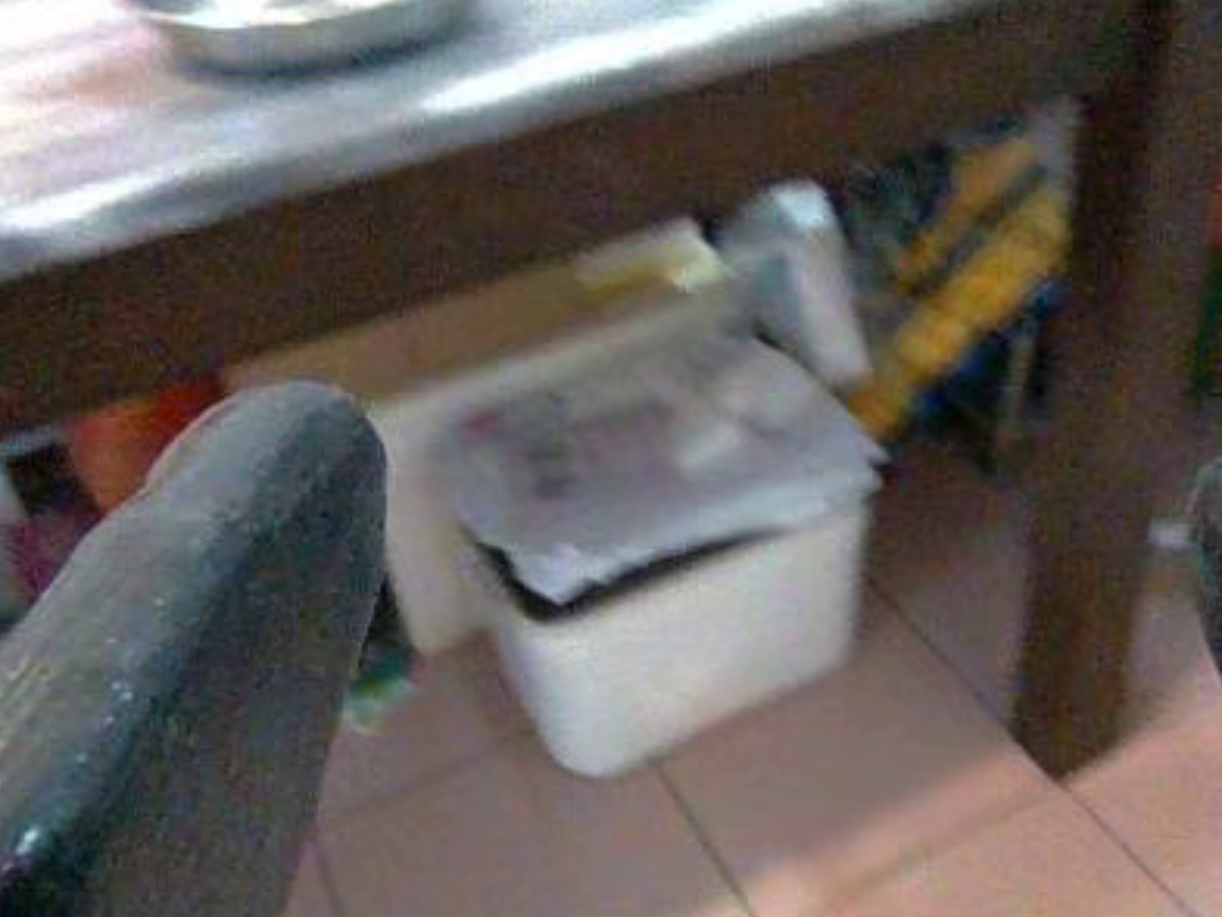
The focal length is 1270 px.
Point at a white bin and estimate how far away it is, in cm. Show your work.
Pixel: (618, 681)
Endpoints: (505, 669), (854, 624)
Apparent span = √((854 − 505)² + (669 − 624)²) = 352 px
Physical span ≈ 30.7 cm
Depth = focal length × physical span / apparent span = 1270 × 30.7 / 352 = 110.8 cm
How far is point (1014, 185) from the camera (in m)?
1.03
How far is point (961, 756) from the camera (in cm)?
104.7
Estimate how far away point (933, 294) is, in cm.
112.2
